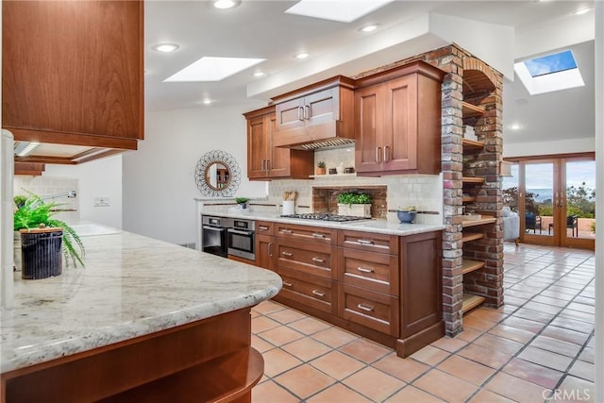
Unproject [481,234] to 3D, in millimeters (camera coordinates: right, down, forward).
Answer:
(1782, 327, 3506)

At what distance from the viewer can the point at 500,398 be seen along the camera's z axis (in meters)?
2.02

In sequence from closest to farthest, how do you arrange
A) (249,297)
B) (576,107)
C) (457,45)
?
1. (249,297)
2. (457,45)
3. (576,107)

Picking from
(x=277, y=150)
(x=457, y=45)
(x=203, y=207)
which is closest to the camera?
(x=457, y=45)

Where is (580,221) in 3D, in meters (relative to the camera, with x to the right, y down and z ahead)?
(5.61, 0.40, 7.11)

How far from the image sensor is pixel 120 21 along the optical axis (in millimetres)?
1111

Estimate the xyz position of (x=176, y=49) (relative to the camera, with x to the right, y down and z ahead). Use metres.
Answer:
(-1.10, -1.34, 3.11)

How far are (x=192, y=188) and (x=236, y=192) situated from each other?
2.75ft

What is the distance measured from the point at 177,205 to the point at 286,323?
13.4 feet

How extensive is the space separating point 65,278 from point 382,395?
5.81ft

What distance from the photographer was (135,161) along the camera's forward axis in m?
6.10

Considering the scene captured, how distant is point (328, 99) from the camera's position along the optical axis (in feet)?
10.8

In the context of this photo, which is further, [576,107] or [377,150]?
[576,107]

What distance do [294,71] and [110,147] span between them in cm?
316

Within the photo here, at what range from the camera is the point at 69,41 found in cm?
102

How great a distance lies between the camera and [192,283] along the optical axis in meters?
1.14

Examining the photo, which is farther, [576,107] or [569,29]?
[576,107]

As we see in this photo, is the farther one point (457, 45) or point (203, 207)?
point (203, 207)

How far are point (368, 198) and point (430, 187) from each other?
0.74m

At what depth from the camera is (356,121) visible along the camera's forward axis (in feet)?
10.7

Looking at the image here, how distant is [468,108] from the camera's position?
330cm

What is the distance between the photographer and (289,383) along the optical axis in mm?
2197

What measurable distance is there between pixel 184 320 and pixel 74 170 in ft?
11.9
